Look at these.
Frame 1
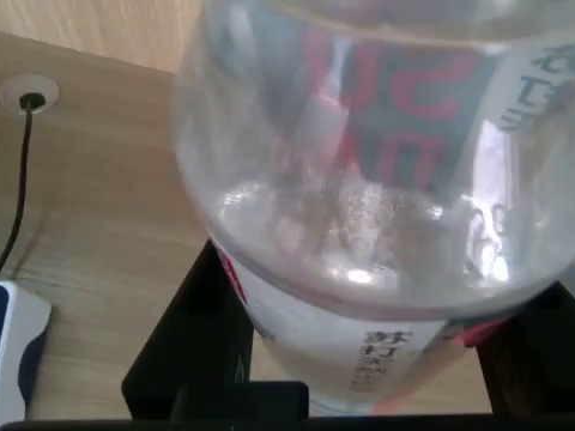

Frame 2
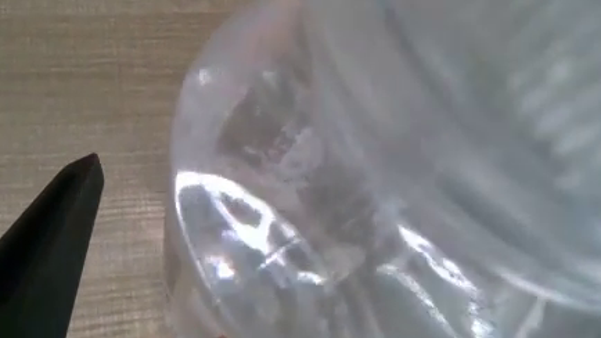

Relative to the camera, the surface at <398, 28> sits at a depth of 28.6 centimeters.
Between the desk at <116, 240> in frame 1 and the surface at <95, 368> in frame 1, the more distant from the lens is the desk at <116, 240> in frame 1.
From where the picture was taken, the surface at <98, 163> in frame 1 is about 42.9 centimeters away.
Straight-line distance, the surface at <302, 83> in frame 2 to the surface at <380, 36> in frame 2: 6.4 centimeters.
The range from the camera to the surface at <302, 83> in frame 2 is 25.4 centimeters.
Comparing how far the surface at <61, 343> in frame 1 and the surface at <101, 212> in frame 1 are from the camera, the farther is the surface at <101, 212> in frame 1.
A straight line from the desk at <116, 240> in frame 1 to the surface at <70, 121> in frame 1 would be 15.4 centimeters long.
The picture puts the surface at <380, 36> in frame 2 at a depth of 28.3 centimeters.
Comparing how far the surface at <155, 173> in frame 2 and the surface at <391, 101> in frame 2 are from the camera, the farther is the surface at <391, 101> in frame 2.
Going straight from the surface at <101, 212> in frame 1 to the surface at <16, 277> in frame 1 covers 8.9 centimeters.
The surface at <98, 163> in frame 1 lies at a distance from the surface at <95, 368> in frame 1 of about 20.8 centimeters.
